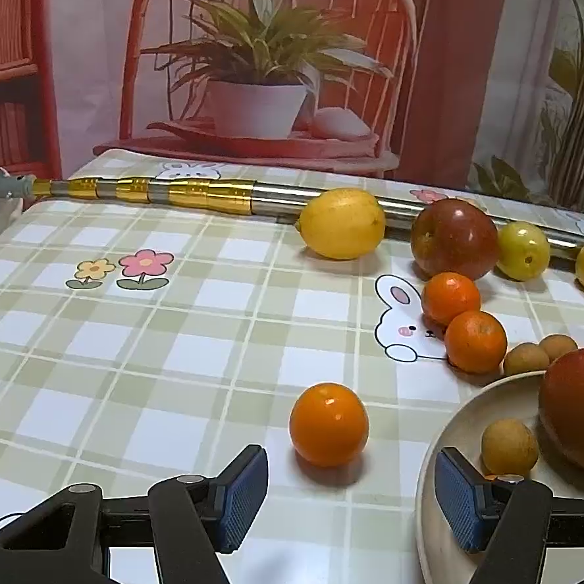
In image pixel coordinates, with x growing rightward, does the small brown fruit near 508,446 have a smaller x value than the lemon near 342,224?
no
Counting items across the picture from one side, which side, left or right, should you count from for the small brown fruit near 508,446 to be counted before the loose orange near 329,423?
right
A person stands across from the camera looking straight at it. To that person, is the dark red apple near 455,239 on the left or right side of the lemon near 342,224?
left
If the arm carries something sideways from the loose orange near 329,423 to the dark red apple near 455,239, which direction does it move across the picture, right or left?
right
